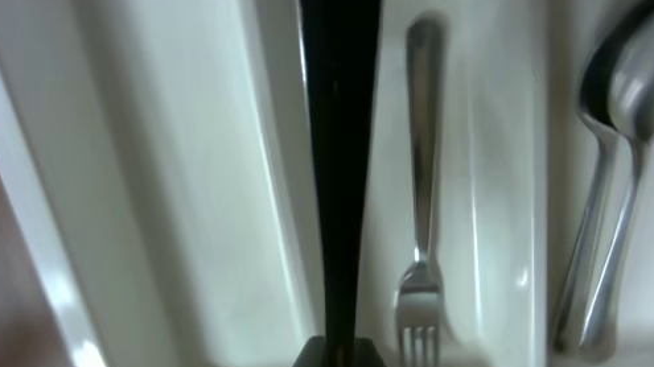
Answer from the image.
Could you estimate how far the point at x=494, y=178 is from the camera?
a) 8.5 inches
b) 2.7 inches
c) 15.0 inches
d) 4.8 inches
a
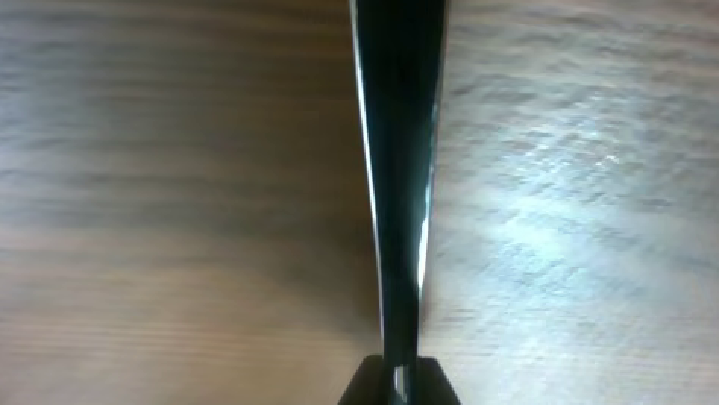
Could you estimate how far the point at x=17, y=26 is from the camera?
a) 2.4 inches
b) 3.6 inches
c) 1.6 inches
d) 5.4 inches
a
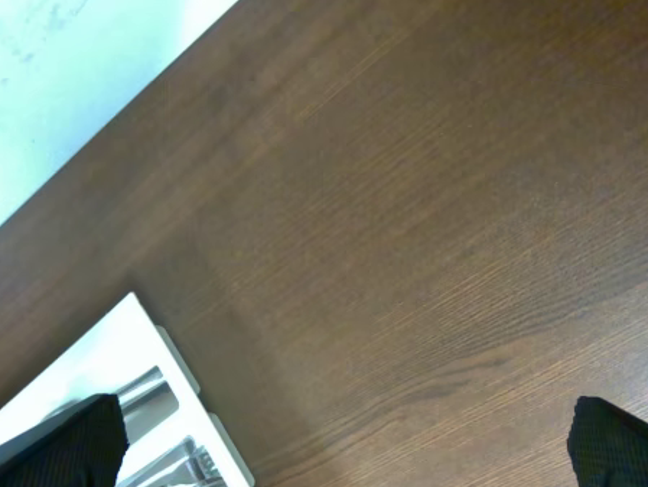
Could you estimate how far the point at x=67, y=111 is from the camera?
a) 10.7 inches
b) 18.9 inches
b
